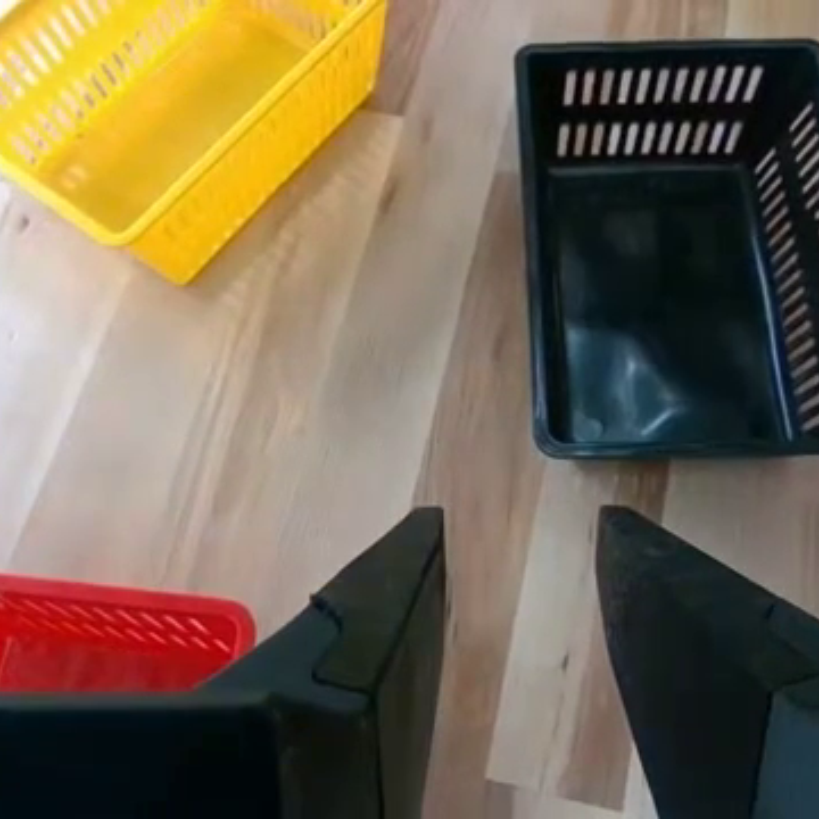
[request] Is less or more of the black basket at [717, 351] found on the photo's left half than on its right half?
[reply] Less.
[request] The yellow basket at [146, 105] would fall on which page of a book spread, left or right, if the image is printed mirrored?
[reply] Right.
